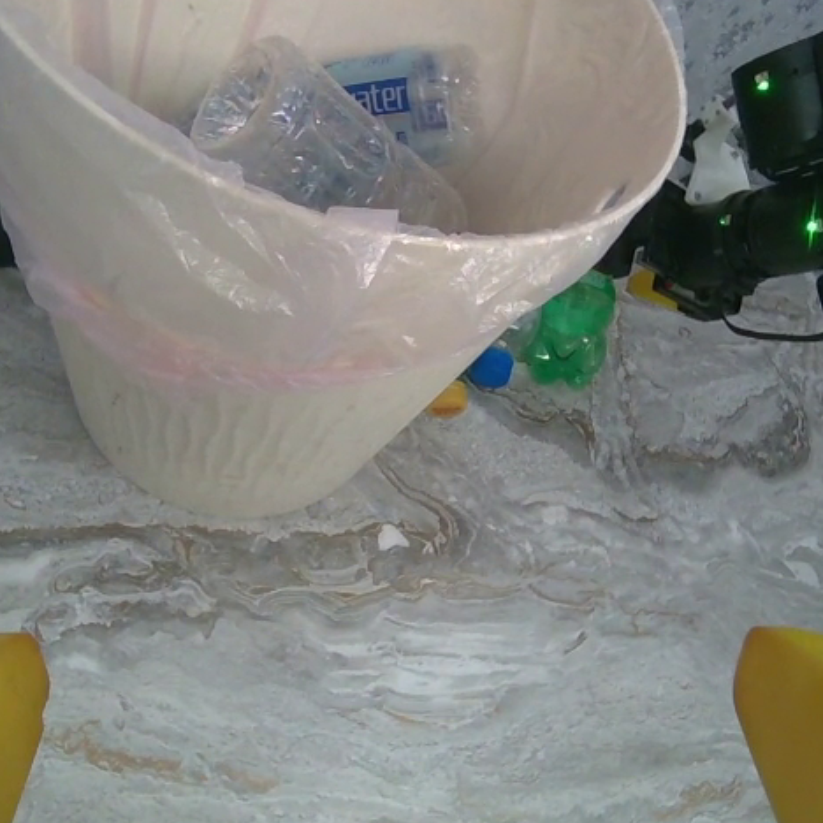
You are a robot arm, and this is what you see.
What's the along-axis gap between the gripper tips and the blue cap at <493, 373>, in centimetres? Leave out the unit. 41.6
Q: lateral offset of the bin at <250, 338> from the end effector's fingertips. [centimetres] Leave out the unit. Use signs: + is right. -4.0
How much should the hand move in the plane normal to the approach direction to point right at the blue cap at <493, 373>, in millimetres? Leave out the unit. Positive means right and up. [+81, -128]
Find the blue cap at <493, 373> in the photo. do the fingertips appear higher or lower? lower
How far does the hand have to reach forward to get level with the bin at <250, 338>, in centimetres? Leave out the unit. 12.3
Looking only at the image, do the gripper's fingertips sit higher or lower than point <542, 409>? lower
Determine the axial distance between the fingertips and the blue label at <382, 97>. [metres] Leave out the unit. 0.307
